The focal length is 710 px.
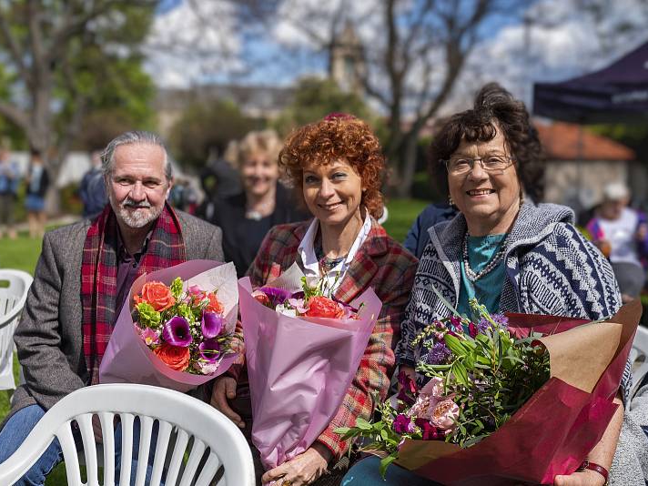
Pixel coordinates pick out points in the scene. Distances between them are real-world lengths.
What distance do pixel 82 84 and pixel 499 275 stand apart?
52.4 meters

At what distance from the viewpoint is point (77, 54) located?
27389 mm

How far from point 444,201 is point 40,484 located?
2.28 m

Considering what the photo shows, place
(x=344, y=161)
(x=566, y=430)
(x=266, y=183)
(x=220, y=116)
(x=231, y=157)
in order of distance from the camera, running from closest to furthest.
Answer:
(x=566, y=430)
(x=344, y=161)
(x=266, y=183)
(x=231, y=157)
(x=220, y=116)

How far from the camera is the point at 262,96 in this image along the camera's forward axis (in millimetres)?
34579

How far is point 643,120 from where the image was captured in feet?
26.8

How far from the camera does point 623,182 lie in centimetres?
3555

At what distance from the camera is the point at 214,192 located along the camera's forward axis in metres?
6.15

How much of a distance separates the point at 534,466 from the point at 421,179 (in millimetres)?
28634

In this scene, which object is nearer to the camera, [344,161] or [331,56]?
[344,161]

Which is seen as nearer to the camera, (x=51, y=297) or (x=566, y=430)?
(x=566, y=430)

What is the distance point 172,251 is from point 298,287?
31.0 inches

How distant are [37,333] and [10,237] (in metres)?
15.0

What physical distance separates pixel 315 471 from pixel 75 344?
1148 mm

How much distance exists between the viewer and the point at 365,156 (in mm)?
2833

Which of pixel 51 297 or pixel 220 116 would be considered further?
pixel 220 116

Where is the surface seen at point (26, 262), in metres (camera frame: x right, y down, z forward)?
(-4.61, 0.30, 11.00)

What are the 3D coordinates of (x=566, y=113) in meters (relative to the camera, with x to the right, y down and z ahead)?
(2.69, -1.44, 7.89)

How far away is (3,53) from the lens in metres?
25.2

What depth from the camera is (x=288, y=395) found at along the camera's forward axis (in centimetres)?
220

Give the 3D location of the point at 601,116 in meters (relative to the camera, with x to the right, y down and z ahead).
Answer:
(3.14, -1.43, 8.07)

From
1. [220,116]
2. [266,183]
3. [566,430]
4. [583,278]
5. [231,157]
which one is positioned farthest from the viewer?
[220,116]

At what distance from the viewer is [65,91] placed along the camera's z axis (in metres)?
56.2
